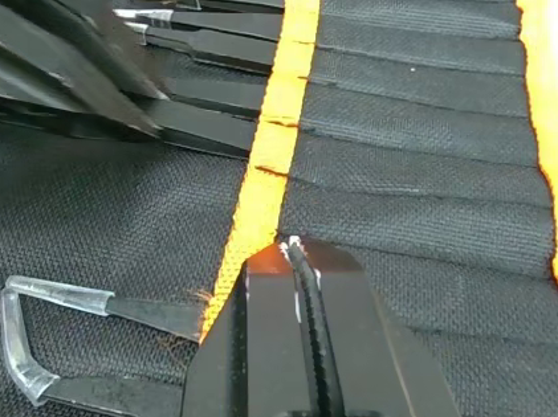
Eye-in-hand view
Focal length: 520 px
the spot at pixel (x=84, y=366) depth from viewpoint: 0.093 m.
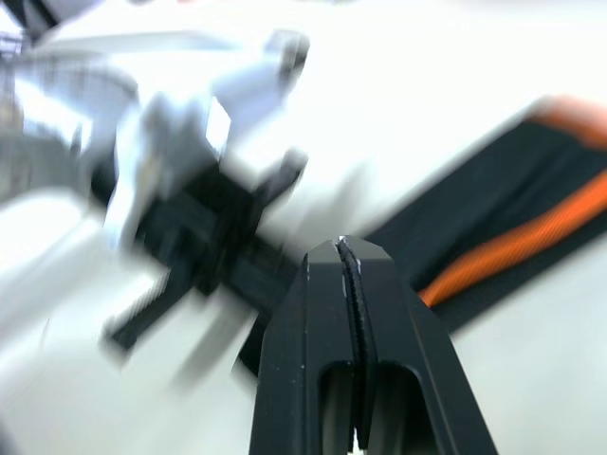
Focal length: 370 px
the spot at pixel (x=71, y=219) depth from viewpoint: 0.292 m.
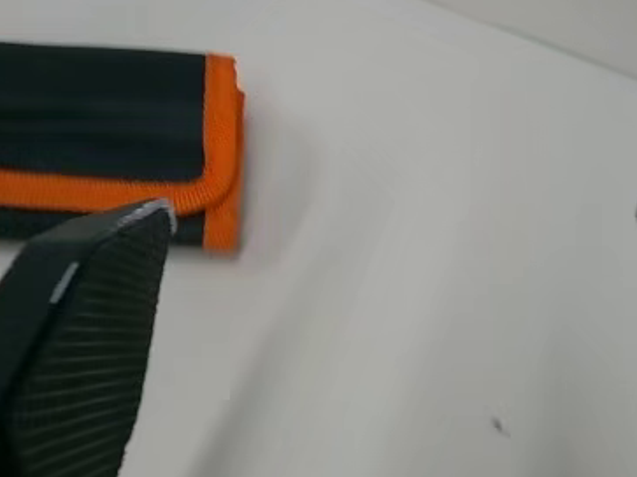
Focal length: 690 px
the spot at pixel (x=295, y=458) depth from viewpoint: 0.167 m.
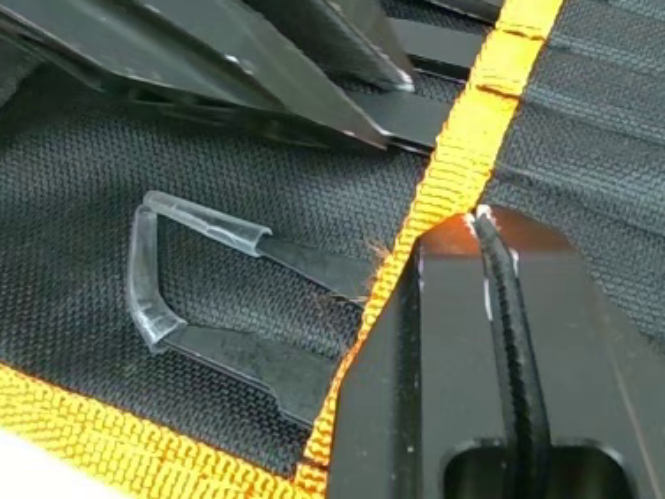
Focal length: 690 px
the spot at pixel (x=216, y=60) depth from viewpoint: 0.096 m.
